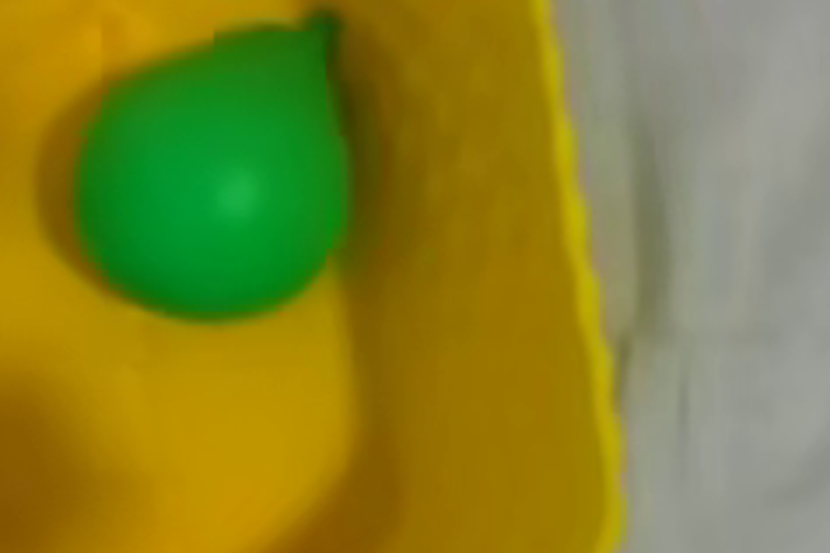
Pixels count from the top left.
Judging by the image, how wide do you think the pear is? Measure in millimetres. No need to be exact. roughly 67 mm
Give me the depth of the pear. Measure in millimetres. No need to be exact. roughly 313 mm
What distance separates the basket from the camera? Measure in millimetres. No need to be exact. roughly 307 mm
